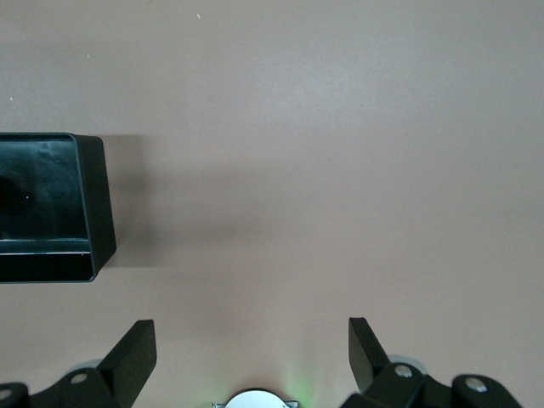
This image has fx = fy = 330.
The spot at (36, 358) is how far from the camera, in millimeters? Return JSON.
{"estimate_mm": 690}

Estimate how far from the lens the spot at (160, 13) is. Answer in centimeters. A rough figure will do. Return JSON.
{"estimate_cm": 54}

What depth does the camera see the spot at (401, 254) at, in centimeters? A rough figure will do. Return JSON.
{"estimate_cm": 65}

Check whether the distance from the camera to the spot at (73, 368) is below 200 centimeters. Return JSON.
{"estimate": true}

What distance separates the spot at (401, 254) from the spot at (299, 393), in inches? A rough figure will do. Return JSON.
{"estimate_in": 15}

